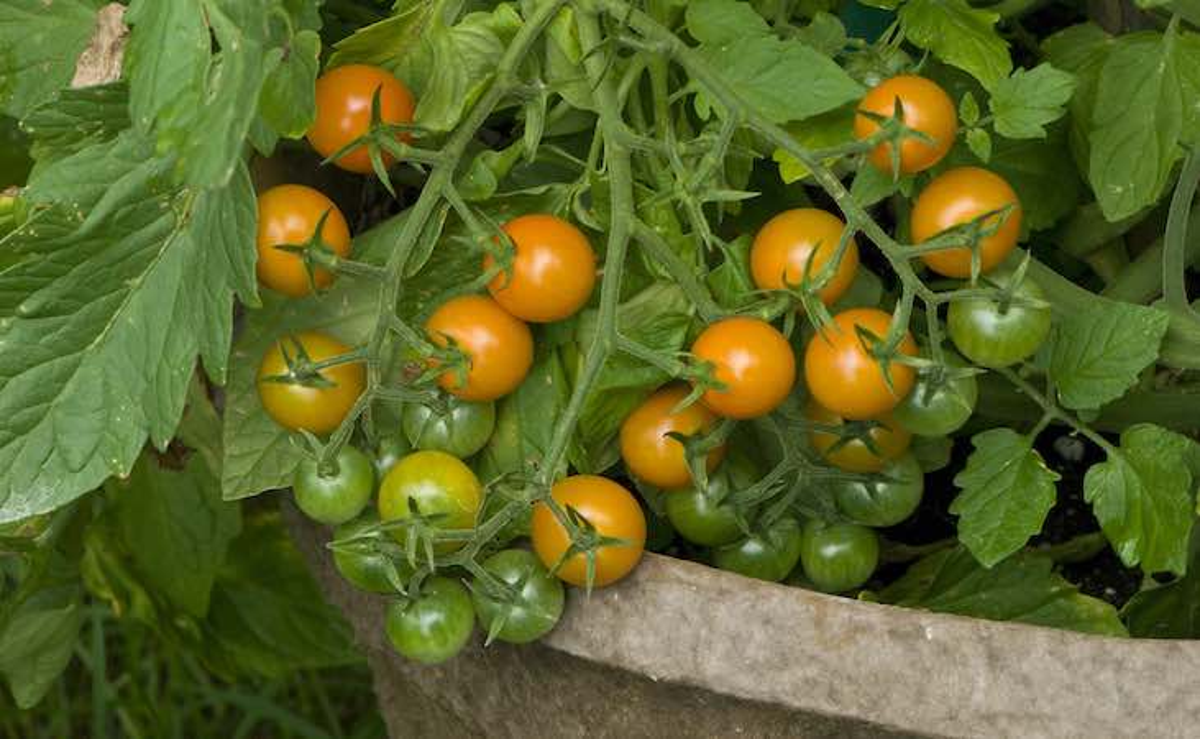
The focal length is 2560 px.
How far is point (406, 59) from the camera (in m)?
0.717
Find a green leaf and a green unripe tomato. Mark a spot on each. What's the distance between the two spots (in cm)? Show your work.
Green leaf: at (1002, 593), depth ≈ 71.4 cm
Green unripe tomato: at (883, 493), depth ≈ 70.4 cm
Gap in the image plane ≈ 4.4 cm
Depth gap = 71.4 − 70.4 = 1.0 cm
Total distance = √(gap in the image plane² + depth gap²) = √(4.4² + 1.0²) = 4.5 cm
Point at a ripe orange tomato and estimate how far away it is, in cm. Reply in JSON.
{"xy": [601, 518], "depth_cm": 65.0}
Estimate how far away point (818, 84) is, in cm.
66.9
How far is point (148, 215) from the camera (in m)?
0.664
